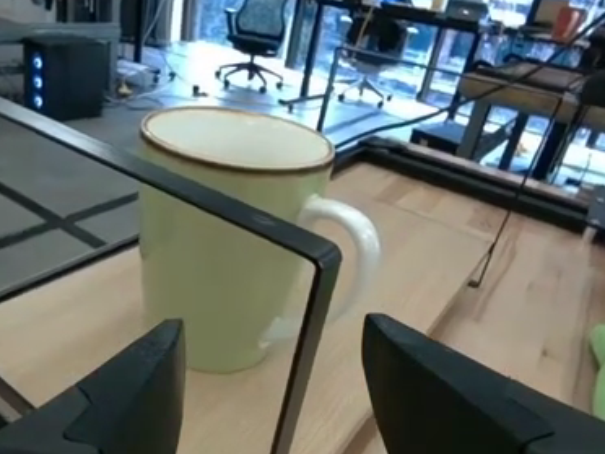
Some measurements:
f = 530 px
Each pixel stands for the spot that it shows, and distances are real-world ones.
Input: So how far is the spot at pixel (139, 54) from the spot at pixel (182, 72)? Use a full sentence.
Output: The estimated distance from the spot at pixel (182, 72) to the spot at pixel (139, 54) is 0.49 meters.
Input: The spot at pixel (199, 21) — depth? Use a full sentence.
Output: The distance between the lens and the spot at pixel (199, 21) is 5.25 meters.
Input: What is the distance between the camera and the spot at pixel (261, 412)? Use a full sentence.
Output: By my estimate, the spot at pixel (261, 412) is 0.26 meters from the camera.
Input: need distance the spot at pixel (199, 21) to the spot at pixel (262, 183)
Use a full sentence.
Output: The spot at pixel (199, 21) and the spot at pixel (262, 183) sit about 5.52 meters from each other.
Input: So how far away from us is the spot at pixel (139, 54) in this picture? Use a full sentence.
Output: Looking through the camera, the spot at pixel (139, 54) is about 4.27 meters away.
